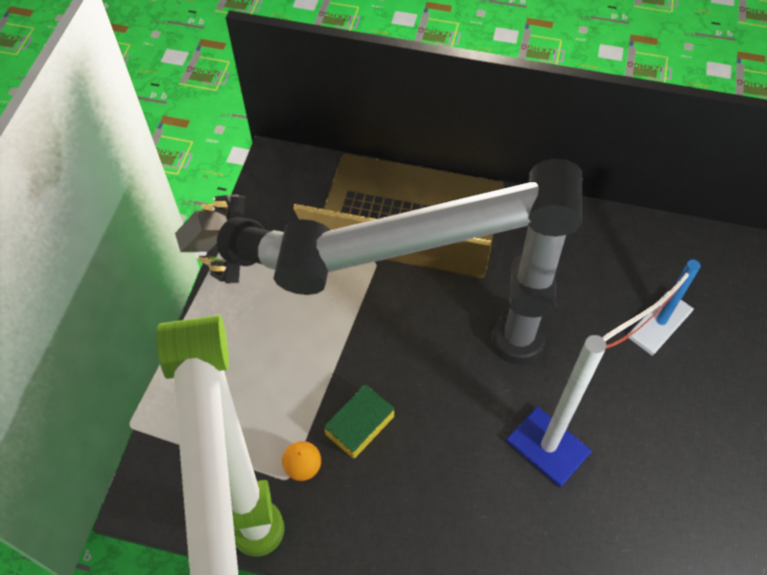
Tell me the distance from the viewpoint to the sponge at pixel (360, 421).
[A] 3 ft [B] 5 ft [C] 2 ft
B
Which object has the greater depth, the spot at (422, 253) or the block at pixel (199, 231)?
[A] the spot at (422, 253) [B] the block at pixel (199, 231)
A
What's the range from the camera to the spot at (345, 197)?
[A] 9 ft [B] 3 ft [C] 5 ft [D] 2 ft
C
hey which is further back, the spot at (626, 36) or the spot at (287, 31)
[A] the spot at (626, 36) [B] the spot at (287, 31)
A
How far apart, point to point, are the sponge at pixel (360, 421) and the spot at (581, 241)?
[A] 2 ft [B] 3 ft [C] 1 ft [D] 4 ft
A
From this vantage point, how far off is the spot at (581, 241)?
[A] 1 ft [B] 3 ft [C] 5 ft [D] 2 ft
C
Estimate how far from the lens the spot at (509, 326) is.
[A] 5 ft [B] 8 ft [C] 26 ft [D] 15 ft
A
